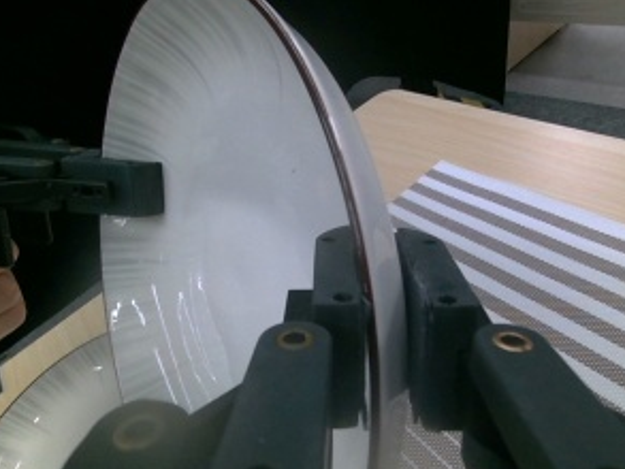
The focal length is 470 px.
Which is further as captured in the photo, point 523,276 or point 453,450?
point 523,276

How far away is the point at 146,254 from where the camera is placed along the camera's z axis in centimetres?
21.9

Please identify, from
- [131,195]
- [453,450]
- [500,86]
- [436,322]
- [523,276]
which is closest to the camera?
[436,322]

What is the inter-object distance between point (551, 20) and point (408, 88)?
1.647ft

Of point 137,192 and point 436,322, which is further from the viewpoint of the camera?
point 137,192

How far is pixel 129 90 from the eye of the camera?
0.193 metres

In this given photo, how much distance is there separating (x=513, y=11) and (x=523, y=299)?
1.571m

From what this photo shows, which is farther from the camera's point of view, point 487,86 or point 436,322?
point 487,86

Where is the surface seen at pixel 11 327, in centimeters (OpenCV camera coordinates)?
(-15.5, 4.8, 24.4)

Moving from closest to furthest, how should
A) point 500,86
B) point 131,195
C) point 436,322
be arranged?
point 436,322, point 131,195, point 500,86

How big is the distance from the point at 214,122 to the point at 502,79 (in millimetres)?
1358

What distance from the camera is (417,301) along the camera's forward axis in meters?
0.080

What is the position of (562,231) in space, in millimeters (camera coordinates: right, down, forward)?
(186, -2, 335)

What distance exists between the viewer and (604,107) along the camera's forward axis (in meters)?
1.454

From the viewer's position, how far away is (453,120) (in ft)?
1.602

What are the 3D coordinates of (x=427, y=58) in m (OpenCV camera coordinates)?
(0.379, -0.578, 1.505)

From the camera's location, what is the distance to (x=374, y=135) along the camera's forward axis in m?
0.515

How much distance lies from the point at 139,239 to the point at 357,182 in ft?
0.534

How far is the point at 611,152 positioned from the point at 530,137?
71mm

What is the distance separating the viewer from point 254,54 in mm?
132

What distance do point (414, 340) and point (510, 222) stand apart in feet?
1.019

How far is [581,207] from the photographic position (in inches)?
13.60

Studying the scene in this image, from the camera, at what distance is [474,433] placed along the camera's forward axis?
0.220ft
